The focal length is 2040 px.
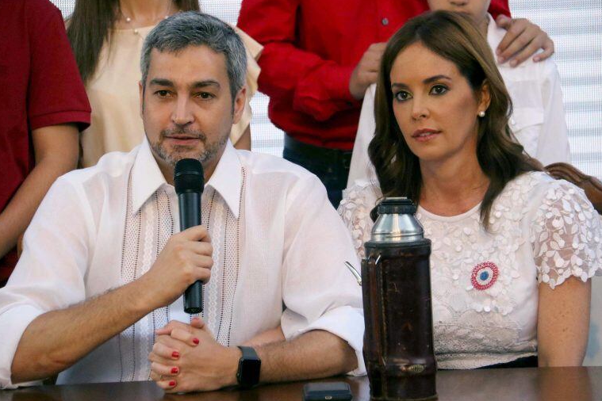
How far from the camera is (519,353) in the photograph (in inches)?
224

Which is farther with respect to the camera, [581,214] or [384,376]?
[581,214]

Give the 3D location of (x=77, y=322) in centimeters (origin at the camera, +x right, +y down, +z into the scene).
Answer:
(-50, 28, 459)

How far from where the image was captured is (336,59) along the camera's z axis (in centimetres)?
713

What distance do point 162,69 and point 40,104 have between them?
0.89 metres

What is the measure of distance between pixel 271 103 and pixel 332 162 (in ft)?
1.45

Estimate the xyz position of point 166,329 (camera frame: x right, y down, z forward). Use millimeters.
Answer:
(-294, 283, 4469)

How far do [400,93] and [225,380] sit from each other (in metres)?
1.86

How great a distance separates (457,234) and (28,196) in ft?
4.05

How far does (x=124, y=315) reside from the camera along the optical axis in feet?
14.9

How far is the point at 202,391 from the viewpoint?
432 cm

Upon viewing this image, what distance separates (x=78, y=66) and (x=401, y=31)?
109cm

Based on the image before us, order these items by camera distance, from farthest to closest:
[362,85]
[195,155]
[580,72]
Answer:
[580,72]
[362,85]
[195,155]

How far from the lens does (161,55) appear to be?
5.37 metres

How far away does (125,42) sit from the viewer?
21.9ft

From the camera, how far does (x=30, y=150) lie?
6140 mm

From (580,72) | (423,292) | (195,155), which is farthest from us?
(580,72)

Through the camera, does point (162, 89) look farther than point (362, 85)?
No

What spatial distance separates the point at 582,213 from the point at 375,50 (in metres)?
1.20

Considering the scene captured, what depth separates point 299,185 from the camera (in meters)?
5.45

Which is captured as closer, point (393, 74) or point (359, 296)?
point (359, 296)

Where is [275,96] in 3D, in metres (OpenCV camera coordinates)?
(-0.09, -0.37, 7.15)

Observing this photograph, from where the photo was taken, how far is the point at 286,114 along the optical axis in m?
7.22
